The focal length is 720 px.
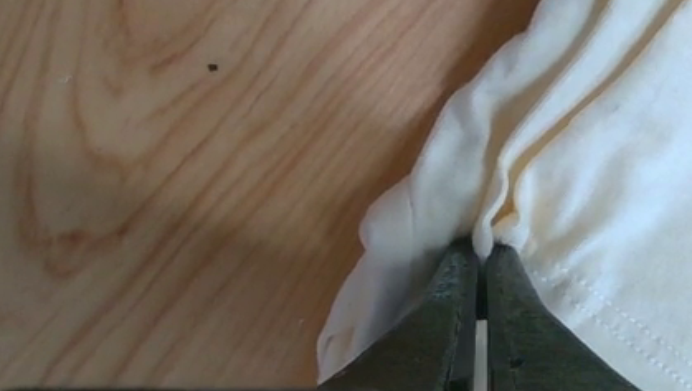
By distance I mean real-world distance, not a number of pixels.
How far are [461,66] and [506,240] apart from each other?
0.120 ft

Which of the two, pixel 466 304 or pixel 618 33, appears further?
pixel 618 33

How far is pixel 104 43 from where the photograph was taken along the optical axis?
0.122 meters

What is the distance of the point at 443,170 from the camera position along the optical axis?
0.139m

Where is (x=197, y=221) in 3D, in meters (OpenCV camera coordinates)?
(-0.026, 0.005, 0.137)

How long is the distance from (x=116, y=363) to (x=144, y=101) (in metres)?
0.050

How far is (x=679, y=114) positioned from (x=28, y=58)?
0.121m

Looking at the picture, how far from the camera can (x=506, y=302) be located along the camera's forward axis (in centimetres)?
10.8

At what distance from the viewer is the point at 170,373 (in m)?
0.146

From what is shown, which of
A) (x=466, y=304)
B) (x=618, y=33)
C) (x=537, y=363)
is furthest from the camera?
(x=618, y=33)

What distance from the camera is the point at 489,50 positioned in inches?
5.44

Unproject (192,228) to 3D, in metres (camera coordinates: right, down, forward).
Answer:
(-0.027, 0.006, 0.137)

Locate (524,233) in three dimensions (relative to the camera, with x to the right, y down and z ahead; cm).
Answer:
(3.7, 0.8, 14.5)

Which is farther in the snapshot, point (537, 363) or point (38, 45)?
point (38, 45)

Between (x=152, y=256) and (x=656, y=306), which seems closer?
(x=152, y=256)

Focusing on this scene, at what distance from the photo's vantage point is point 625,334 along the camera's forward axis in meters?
0.159

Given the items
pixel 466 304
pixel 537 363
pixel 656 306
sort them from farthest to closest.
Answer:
pixel 656 306 > pixel 466 304 > pixel 537 363

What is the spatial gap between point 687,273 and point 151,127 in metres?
0.120

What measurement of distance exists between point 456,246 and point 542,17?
48 mm

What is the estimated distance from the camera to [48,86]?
123 mm

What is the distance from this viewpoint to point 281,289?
14.5 centimetres

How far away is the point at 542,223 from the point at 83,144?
0.284 ft

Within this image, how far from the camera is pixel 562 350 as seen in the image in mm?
88
